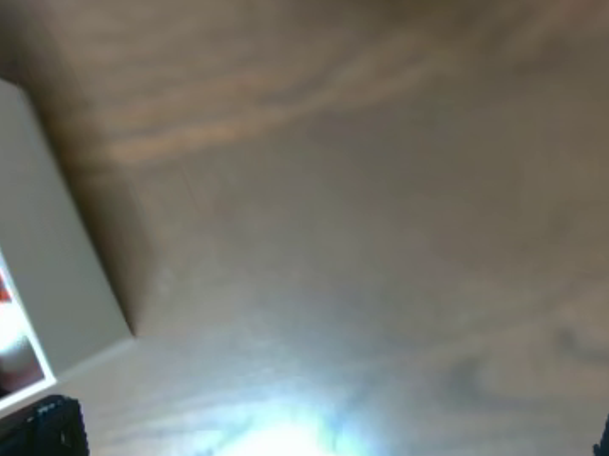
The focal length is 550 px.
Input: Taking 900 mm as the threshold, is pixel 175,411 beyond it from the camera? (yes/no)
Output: No.
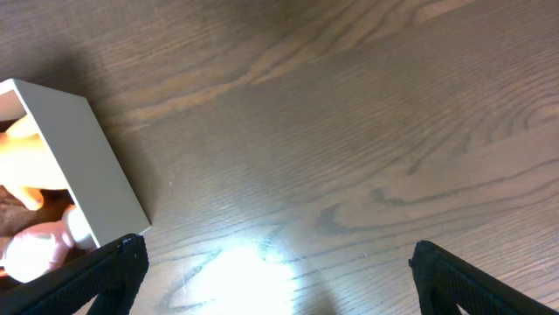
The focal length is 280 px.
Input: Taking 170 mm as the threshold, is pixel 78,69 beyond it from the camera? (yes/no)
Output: Yes.
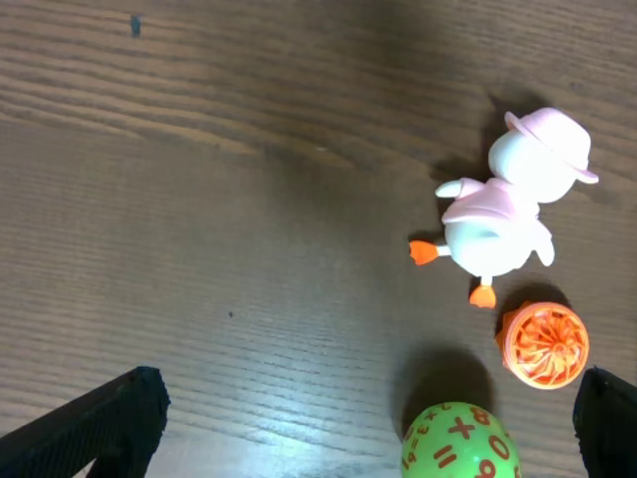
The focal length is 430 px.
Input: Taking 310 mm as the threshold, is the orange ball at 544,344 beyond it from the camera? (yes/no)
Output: No.
